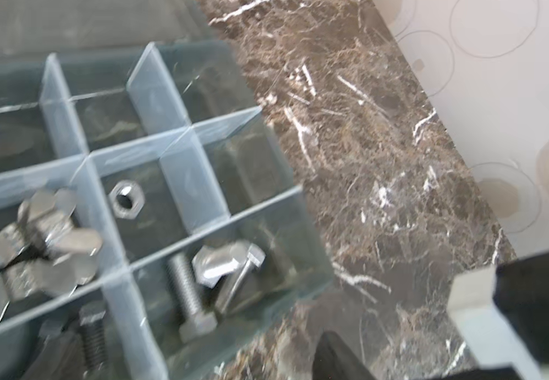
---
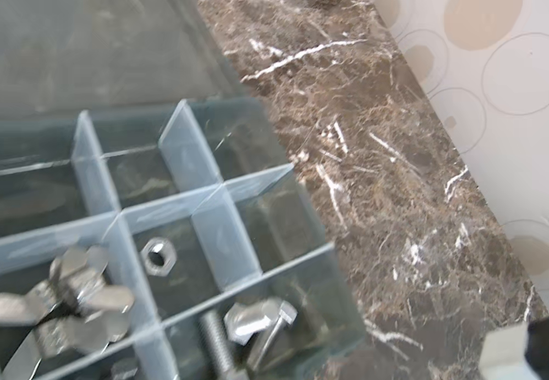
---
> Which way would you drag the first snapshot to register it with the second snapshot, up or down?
Down
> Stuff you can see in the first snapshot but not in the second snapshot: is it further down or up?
Down
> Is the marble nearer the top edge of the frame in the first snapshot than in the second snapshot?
Yes
